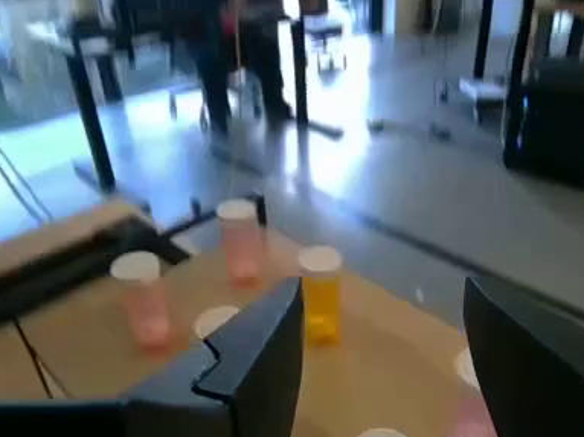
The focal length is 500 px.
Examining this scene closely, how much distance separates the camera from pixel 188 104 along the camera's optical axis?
3.659m

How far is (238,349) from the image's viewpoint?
0.072m

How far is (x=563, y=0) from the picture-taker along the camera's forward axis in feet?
8.187

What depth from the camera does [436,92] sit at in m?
3.686

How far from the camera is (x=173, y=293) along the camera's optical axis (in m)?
0.375

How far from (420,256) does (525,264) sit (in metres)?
0.428

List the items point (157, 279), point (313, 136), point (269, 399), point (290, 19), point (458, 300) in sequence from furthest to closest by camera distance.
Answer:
point (313, 136)
point (290, 19)
point (458, 300)
point (157, 279)
point (269, 399)

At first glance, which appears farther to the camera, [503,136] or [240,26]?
[503,136]

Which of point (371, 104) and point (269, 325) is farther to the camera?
point (371, 104)

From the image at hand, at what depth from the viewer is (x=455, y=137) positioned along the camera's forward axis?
299.9 cm

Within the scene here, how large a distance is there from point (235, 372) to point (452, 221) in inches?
89.84

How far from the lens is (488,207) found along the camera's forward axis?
2.297 m

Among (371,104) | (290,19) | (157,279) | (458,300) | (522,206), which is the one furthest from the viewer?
(371,104)

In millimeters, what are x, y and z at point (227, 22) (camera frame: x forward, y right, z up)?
(2351, -294, 926)

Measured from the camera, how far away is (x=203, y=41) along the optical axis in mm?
2316

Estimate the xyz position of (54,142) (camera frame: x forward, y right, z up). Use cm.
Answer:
(322.0, -146.2, 47.5)

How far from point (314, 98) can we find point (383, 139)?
90.8cm

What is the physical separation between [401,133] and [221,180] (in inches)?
47.20

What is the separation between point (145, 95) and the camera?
3727 millimetres

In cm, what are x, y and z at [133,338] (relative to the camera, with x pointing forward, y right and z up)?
(33.6, -10.2, -7.9)

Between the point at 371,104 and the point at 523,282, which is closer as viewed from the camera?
the point at 523,282

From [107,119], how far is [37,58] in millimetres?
550

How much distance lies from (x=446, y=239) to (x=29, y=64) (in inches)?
113.29
